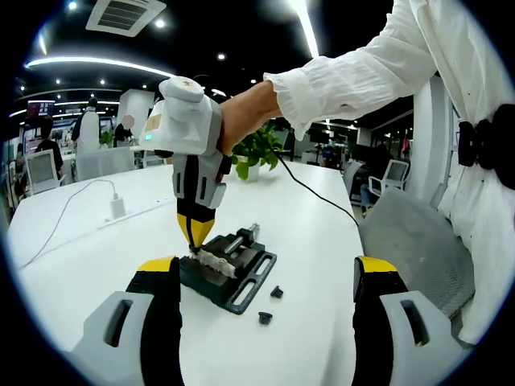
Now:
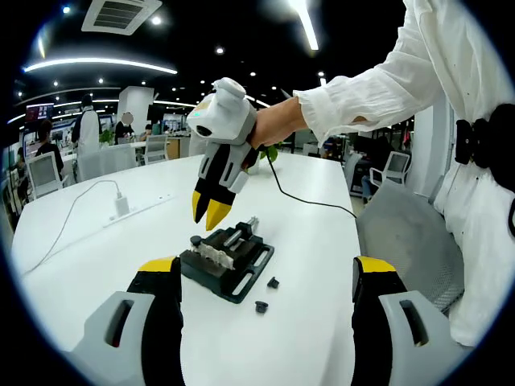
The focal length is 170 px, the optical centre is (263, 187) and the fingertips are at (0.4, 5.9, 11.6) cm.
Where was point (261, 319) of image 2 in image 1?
[264, 330]
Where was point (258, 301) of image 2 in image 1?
[262, 312]
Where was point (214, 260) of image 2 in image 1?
[214, 267]
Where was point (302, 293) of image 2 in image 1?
[306, 303]
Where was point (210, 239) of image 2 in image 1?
[209, 245]
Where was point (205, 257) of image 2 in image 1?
[205, 265]
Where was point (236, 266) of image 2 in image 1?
[238, 275]
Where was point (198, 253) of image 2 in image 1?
[197, 260]
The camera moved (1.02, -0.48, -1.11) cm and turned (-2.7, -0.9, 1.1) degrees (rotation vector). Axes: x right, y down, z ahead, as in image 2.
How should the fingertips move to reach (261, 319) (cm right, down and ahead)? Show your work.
Same point in image 1: (264, 330)
Lens distortion: too large to triangulate
Estimated depth ≈ 17.8 cm
Right of the camera ≈ -0.3 cm
Down from the camera ≈ 17.7 cm
Offset = (right, down, depth) - fingertips = (-0.3, 17.7, 17.8) - (0.4, 5.9, 11.6) = (-0.7, 11.8, 6.2) cm
Between the fingers? no
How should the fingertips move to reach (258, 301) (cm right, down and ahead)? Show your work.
Same point in image 1: (262, 312)
Lens distortion: too large to triangulate
Estimated depth ≈ 19.6 cm
Right of the camera ≈ -0.6 cm
Down from the camera ≈ 15.8 cm
Offset = (right, down, depth) - fingertips = (-0.6, 15.8, 19.6) - (0.4, 5.9, 11.6) = (-1.0, 9.9, 8.0) cm
Between the fingers? no
